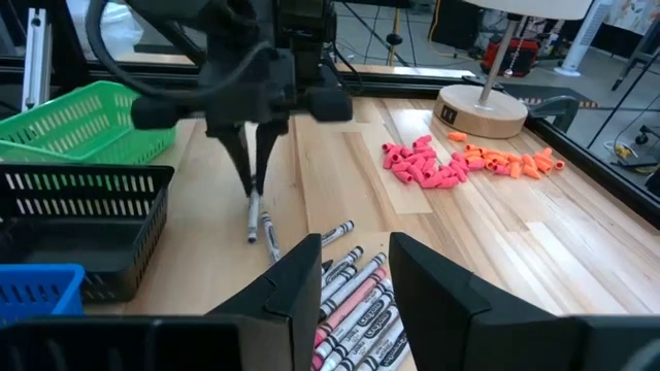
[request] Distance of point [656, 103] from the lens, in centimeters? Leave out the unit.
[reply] 311.6
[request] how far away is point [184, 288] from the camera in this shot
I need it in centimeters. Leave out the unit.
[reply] 25.2
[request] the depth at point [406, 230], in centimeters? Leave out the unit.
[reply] 32.8
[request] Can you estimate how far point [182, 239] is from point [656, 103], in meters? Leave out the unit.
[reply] 4.354
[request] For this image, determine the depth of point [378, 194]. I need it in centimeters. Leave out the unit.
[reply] 37.1
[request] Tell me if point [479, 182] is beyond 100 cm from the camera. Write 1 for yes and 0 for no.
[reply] 0
